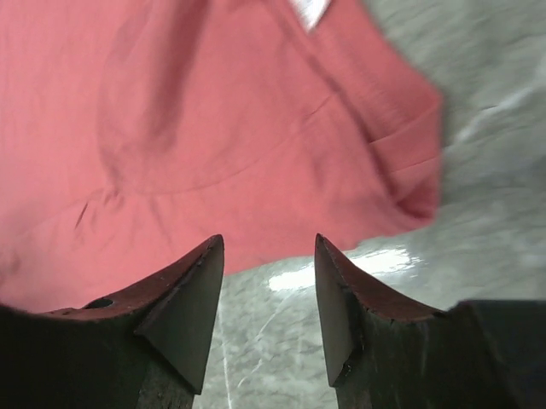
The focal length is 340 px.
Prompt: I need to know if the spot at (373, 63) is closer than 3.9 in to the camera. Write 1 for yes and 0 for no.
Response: 0

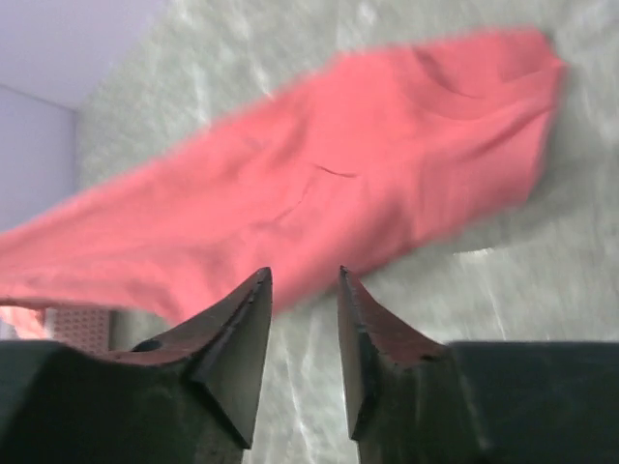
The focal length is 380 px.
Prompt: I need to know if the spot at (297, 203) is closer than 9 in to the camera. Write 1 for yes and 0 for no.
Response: 0

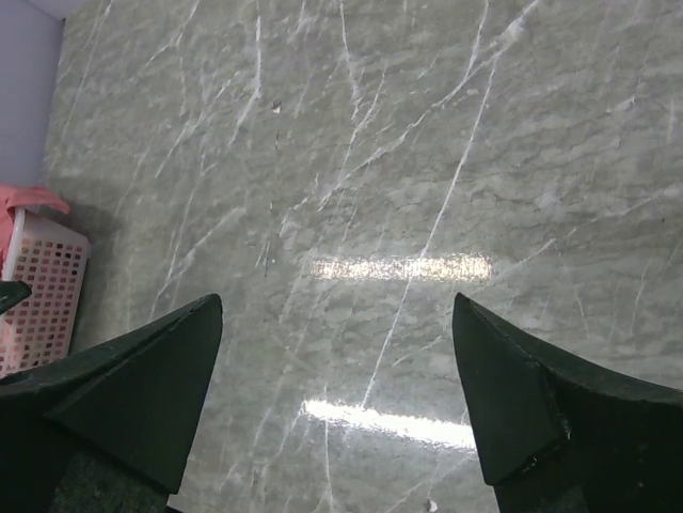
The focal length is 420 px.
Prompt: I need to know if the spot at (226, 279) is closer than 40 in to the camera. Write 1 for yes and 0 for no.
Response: 1

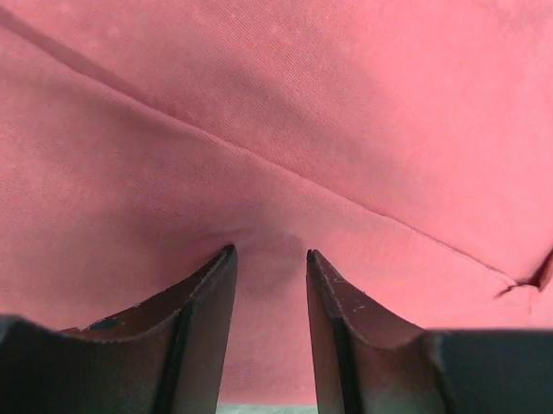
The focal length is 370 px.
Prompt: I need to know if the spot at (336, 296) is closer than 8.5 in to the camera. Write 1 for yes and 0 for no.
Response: 1

